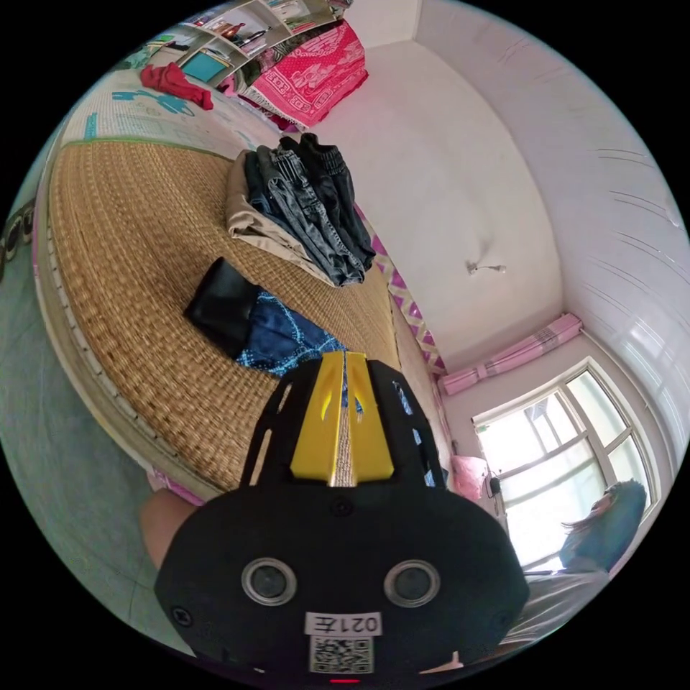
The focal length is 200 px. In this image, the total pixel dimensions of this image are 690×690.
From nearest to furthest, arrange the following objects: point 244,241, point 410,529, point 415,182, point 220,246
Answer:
point 410,529, point 220,246, point 244,241, point 415,182

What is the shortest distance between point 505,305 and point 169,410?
2696 millimetres

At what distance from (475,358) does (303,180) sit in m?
2.698

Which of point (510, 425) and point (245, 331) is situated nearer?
point (245, 331)

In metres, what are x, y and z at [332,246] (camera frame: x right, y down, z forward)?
(-0.036, -0.254, 0.453)

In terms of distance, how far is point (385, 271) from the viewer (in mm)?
1902

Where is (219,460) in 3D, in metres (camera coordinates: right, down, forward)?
(-0.110, 0.094, 0.140)

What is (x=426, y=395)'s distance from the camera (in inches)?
52.41

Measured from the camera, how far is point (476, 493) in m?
1.044

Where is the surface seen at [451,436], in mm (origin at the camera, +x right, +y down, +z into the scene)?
(1085, 883, 1841)

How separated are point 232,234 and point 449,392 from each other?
100.41 inches

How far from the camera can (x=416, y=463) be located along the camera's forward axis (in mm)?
62

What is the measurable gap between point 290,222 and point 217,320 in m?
0.279

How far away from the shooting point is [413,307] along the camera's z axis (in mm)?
2090

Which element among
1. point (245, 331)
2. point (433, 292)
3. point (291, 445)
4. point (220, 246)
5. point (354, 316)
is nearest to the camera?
point (291, 445)

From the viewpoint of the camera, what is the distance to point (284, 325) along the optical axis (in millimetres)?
274

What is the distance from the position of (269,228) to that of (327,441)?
0.378 m

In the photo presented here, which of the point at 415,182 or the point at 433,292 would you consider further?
the point at 433,292

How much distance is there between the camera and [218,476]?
0.436 feet

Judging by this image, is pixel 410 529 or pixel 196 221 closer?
pixel 410 529

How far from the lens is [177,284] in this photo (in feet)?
0.560

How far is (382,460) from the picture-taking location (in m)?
0.065

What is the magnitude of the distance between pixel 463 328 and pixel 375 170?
6.262 ft
